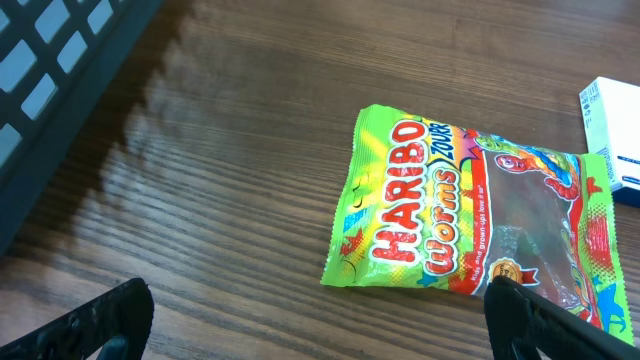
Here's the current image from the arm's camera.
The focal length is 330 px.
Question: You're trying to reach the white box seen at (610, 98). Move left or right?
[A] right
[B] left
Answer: A

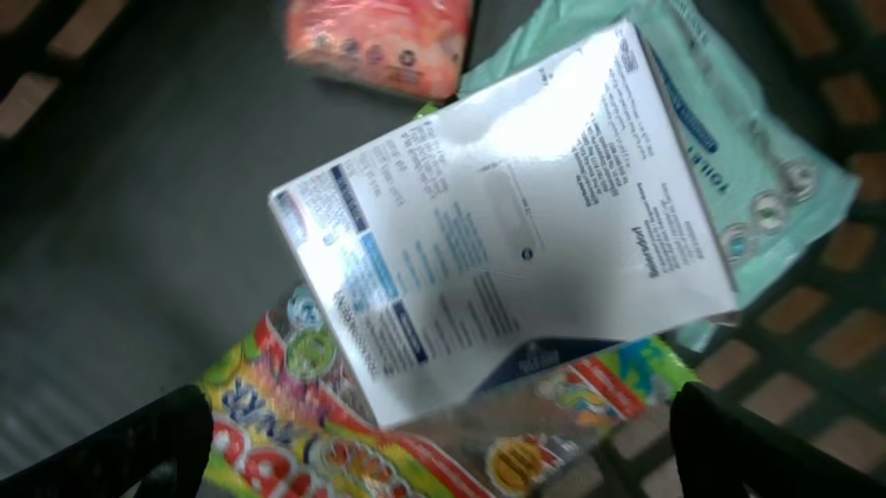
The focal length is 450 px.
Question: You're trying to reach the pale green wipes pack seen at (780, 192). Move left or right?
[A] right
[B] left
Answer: A

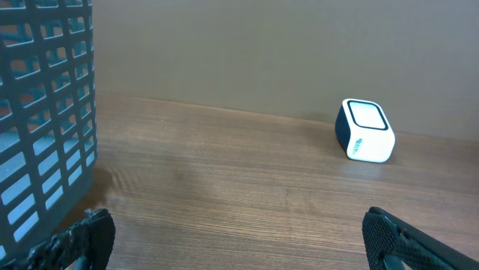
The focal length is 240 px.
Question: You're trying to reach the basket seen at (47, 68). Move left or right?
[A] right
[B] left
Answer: B

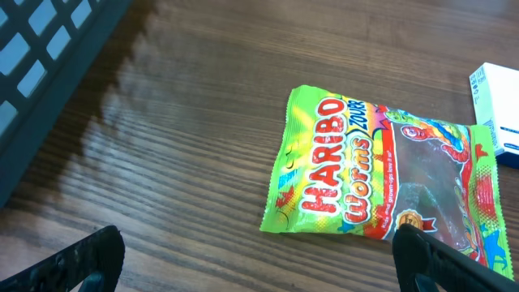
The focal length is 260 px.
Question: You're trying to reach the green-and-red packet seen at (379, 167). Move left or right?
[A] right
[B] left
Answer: A

